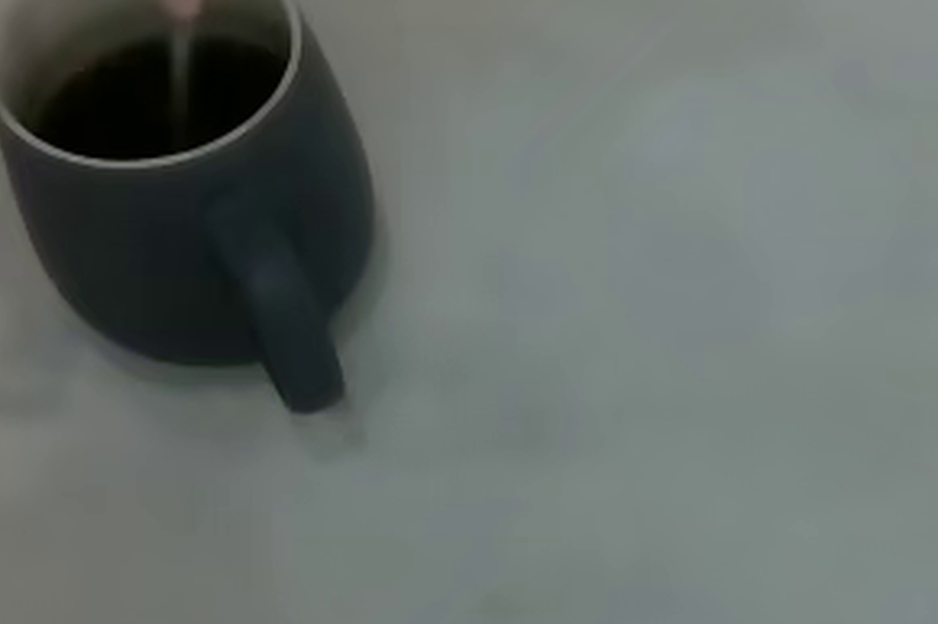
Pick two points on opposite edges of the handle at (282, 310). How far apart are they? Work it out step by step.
Actual size ≈ 6.1 cm
Endpoints: (237, 198), (322, 408)
Size in pixels = √((322 − 237)² + (408 − 198)²) = 227 px
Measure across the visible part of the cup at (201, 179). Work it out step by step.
Actual size ≈ 9.2 cm
Endpoints: (31, 237), (354, 129)
Size in pixels = √((354 − 31)² + (237 − 129)²) = 341 px
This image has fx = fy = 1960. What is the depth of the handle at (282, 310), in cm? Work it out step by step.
Distance = focal length × actual size / size in pixels = 1960 × 6.1 / 227 = 52.7 cm
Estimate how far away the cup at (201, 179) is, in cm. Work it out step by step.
Distance = focal length × actual size / size in pixels = 1960 × 9.2 / 341 = 52.9 cm
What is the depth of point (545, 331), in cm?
57.6
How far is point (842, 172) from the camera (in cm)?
60.6
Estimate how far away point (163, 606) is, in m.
0.532
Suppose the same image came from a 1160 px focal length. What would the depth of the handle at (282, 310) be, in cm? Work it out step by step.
Distance = focal length × actual size / size in pixels = 1160 × 6.1 / 227 = 31.2 cm
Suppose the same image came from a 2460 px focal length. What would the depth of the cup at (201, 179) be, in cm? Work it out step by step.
Distance = focal length × actual size / size in pixels = 2460 × 9.2 / 341 = 66.4 cm
